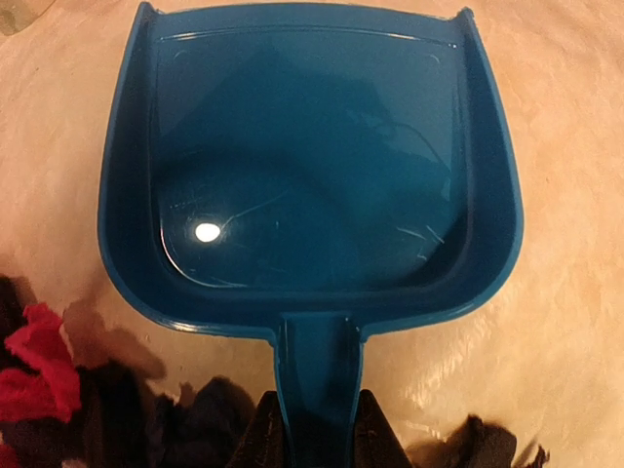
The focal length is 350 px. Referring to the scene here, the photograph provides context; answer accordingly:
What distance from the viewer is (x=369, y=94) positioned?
10.4cm

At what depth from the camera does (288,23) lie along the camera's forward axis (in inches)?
4.12

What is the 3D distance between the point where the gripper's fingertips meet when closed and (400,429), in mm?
43

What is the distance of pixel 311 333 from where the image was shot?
78mm

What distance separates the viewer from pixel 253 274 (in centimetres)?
10.0

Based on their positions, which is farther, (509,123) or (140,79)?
(509,123)

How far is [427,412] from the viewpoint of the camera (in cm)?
11.3

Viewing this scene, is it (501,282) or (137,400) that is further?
(137,400)

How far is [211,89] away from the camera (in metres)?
0.10

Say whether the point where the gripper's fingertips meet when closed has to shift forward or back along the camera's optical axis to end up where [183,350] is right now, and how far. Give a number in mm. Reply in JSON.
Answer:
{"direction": "forward", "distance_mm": 25}

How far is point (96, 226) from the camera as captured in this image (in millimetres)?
126

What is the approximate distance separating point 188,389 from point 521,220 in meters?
0.13

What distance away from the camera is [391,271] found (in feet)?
0.33

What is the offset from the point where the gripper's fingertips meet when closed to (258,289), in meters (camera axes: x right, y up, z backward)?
(-0.017, 0.035, -0.005)

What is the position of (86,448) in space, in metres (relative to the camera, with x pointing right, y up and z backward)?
(-0.079, -0.074, -0.085)

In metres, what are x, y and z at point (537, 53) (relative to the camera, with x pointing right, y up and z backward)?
(0.112, 0.090, -0.130)

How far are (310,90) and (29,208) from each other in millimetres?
144

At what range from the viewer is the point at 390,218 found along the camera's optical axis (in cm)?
10.1

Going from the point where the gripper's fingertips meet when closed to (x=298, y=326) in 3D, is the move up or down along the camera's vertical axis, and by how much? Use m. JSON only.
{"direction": "up", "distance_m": 0.030}

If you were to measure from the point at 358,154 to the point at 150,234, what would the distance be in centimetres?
6.8

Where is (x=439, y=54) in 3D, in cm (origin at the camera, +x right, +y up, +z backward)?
(4.5, 6.4, -10.6)

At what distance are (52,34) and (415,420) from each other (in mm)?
277

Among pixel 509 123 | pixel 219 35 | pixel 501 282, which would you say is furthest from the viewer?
pixel 509 123

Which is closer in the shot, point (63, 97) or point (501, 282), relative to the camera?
point (501, 282)

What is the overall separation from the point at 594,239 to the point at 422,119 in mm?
99

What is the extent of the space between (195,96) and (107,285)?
0.08 meters

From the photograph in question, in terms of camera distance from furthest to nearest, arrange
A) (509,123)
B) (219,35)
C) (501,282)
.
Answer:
(509,123), (219,35), (501,282)
